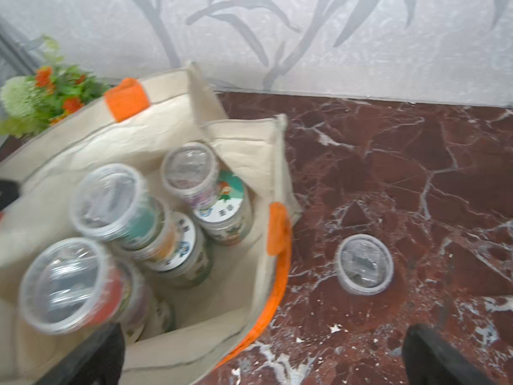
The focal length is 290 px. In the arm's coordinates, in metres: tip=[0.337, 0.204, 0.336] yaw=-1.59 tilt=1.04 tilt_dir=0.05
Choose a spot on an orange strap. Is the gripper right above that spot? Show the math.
Orange strap: at (127, 99)
Where the gripper would land: (291, 362)
Gap right in the picture ~ -0.146 m
Gap up in the picture ~ 0.203 m
Picture right, in the arm's axes = (cos(yaw), sin(yaw)) = (cos(-1.59), sin(-1.59)) = (-0.019, -1.000)
Picture up, in the arm's axes = (-sin(yaw), cos(yaw)) = (1.000, -0.019)
Move = gap right * picture right + gap up * picture up = -0.146 * (-0.019, -1.000) + 0.203 * (1.000, -0.019) = (0.206, 0.142) m
Goal = tip + move = (0.337, 0.204) + (0.206, 0.142) = (0.543, 0.346) m
Length of the move = sqrt(0.206**2 + 0.142**2) = 0.250 m
Lined up (within 0.02 m)? 0.250 >= 0.02, so no
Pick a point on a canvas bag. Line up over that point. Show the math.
Canvas bag: at (155, 113)
Where the gripper would land: (291, 362)
Gap right in the picture ~ -0.127 m
Gap up in the picture ~ 0.205 m
Picture right, in the arm's axes = (cos(yaw), sin(yaw)) = (cos(-1.59), sin(-1.59)) = (-0.019, -1.000)
Picture up, in the arm's axes = (-sin(yaw), cos(yaw)) = (1.000, -0.019)
Move = gap right * picture right + gap up * picture up = -0.127 * (-0.019, -1.000) + 0.205 * (1.000, -0.019) = (0.207, 0.123) m
Goal = tip + move = (0.337, 0.204) + (0.207, 0.123) = (0.544, 0.327) m
Length of the move = sqrt(0.207**2 + 0.123**2) = 0.241 m
Lined up before moving (within 0.02 m)? 0.241 >= 0.02, so no
